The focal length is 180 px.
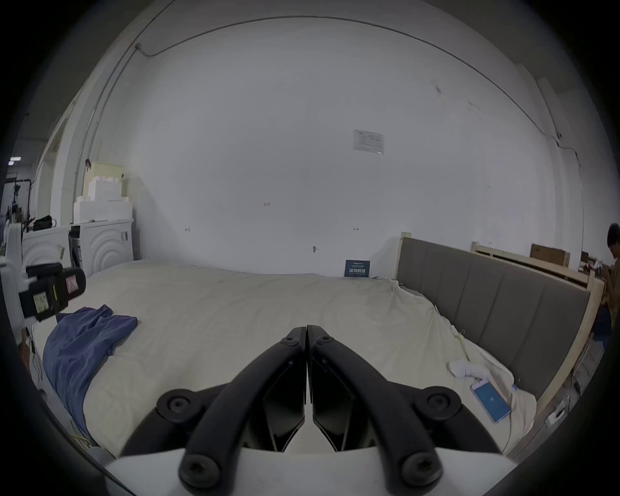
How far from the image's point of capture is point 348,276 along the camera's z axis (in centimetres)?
126.4

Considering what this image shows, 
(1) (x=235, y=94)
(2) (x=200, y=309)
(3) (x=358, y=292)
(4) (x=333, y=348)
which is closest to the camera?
(4) (x=333, y=348)

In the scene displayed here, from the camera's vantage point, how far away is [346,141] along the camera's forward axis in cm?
111.8

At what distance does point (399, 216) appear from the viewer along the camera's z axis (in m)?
1.199

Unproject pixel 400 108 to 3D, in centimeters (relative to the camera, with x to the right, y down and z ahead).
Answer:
(71.4, -111.2, 105.6)

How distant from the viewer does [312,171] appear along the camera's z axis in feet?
3.787

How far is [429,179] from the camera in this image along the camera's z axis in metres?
1.151

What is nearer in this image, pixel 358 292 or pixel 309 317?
pixel 309 317

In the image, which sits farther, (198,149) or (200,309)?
(198,149)

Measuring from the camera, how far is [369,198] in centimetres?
118.2

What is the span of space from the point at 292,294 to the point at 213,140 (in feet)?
4.061

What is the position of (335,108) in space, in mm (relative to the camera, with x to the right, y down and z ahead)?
(181, -1011, 1071)

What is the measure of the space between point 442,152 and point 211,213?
1864 mm

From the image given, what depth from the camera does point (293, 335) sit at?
0.094 meters

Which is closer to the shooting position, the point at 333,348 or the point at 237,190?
the point at 333,348

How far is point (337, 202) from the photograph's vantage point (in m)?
1.188

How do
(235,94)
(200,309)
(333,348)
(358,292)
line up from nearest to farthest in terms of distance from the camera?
(333,348) → (200,309) → (358,292) → (235,94)

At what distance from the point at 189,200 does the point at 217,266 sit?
552mm

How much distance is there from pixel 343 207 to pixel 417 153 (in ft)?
2.466

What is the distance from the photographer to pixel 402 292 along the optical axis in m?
0.868

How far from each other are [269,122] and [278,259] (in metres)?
0.983

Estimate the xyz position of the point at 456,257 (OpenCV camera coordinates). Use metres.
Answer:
(0.592, 0.037, 0.593)

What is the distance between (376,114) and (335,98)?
0.330 meters
